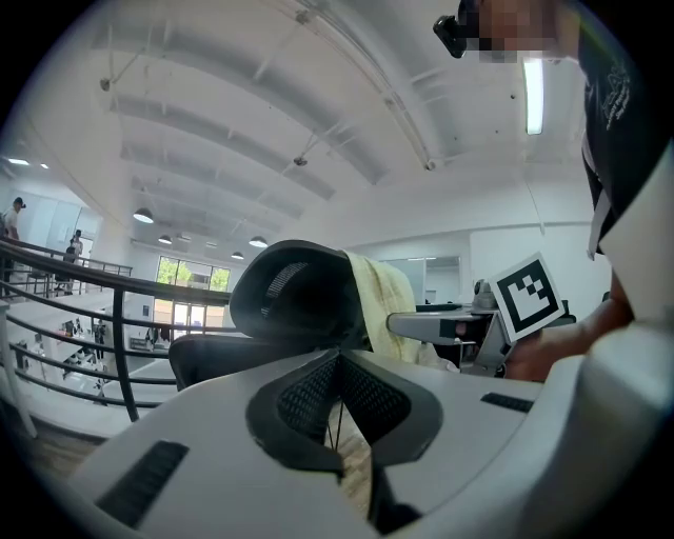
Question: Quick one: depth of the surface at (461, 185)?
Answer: About 80.6 in.

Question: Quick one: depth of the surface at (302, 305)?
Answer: About 9.8 in.

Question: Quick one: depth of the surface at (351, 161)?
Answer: About 102.0 in.

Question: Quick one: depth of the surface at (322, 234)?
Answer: About 159.1 in.

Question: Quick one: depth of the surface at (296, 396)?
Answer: About 2.5 in.

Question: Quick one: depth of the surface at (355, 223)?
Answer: About 133.6 in.

